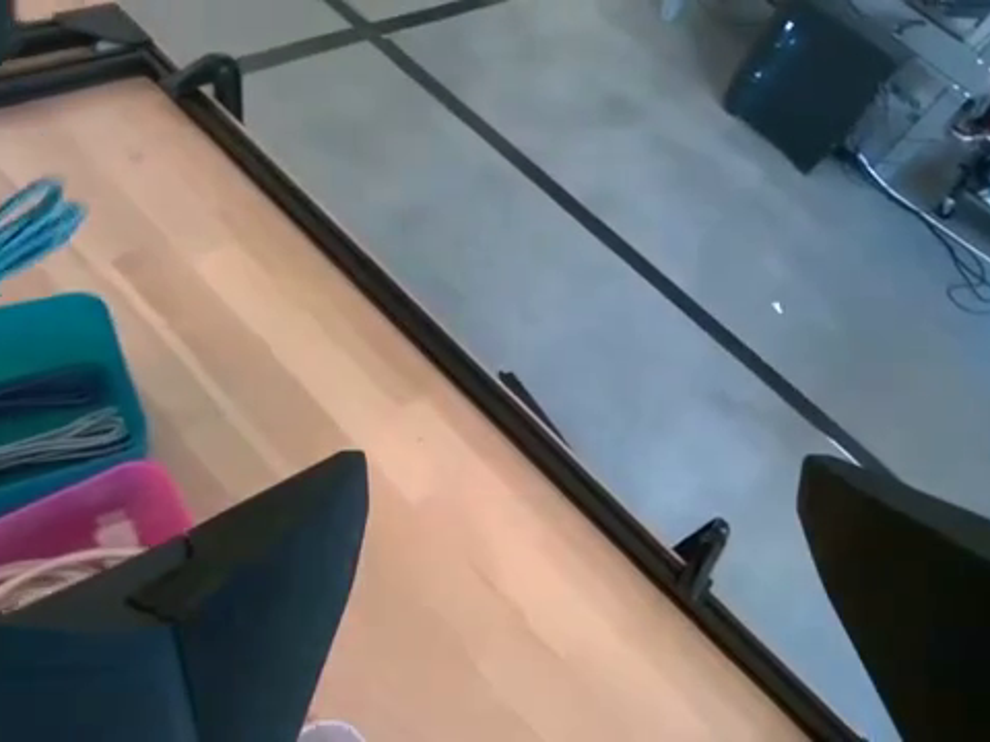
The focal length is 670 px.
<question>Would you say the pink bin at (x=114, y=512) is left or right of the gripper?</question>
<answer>left</answer>
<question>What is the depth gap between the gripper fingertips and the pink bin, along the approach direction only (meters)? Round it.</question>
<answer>0.25</answer>
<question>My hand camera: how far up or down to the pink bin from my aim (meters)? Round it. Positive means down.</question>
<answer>0.17</answer>
